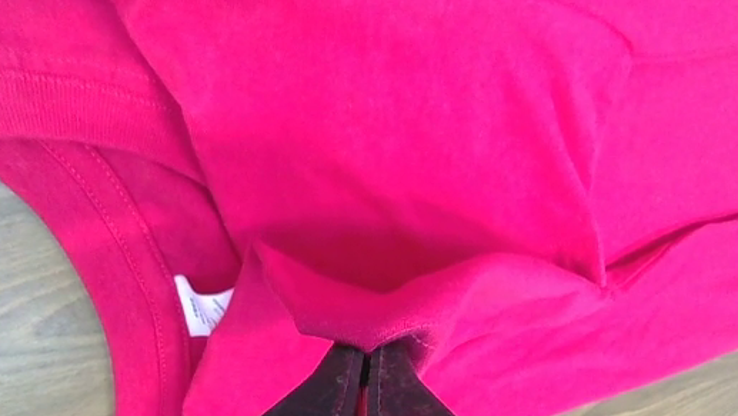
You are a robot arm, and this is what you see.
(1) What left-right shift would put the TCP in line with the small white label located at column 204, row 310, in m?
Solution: Left 0.066 m
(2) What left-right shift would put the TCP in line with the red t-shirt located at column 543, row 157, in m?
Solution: Right 0.073 m
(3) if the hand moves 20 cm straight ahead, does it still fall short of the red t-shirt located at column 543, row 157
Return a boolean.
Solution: False
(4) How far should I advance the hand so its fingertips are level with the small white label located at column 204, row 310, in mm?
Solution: Approx. 43 mm
